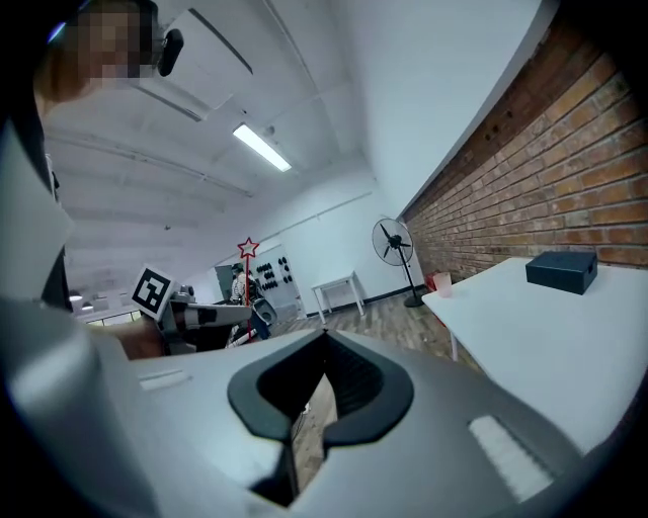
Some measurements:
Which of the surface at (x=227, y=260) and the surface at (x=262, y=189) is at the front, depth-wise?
the surface at (x=262, y=189)
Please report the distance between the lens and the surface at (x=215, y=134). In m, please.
about 1.61 m
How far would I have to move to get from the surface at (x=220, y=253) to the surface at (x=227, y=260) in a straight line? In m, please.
about 0.35 m
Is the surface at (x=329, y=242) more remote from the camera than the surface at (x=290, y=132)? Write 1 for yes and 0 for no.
1
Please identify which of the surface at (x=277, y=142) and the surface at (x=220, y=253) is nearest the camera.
the surface at (x=277, y=142)
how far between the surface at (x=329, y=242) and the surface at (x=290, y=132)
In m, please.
about 2.15 m
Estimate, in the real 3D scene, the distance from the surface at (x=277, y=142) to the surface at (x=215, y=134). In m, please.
about 1.01 m
